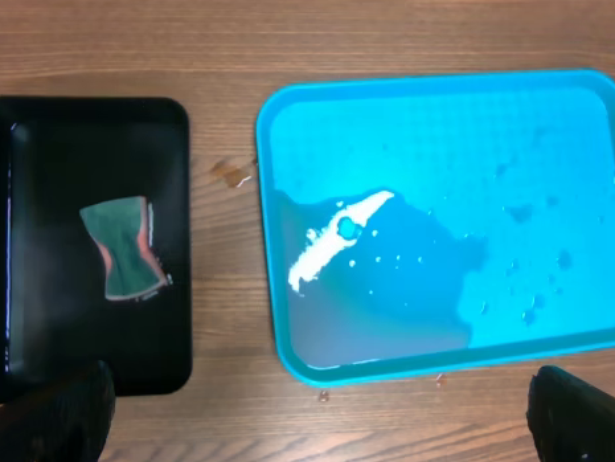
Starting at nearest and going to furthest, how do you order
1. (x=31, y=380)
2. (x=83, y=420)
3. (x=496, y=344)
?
(x=83, y=420) → (x=31, y=380) → (x=496, y=344)

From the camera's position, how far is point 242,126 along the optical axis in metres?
0.45

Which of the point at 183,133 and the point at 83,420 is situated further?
the point at 183,133

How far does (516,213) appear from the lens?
1.506 ft

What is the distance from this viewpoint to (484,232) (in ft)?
1.49

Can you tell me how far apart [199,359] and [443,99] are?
0.37 meters

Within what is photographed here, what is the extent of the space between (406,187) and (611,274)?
0.828 feet

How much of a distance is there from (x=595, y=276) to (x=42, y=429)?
53.2 centimetres

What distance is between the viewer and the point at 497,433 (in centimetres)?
44.4

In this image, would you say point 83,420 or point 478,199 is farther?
point 478,199

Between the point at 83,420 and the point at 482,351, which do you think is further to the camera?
the point at 482,351

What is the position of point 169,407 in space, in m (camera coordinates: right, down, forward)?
(-0.134, 0.171, 0.420)

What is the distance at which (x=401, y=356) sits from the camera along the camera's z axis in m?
0.44

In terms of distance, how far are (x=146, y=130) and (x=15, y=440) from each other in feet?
1.34

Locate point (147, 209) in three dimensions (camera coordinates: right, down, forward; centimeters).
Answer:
(-15.5, -2.1, 42.1)

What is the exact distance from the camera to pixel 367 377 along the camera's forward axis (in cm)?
42.1

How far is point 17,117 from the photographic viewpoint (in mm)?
413

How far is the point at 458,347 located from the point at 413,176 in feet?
0.61

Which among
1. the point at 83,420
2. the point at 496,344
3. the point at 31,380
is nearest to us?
the point at 83,420

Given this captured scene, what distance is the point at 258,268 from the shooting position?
0.44 meters

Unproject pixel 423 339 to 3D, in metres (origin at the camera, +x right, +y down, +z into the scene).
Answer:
(0.121, 0.113, 0.442)

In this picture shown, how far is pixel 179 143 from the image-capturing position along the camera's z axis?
43.6 cm

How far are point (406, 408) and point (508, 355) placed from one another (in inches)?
4.77
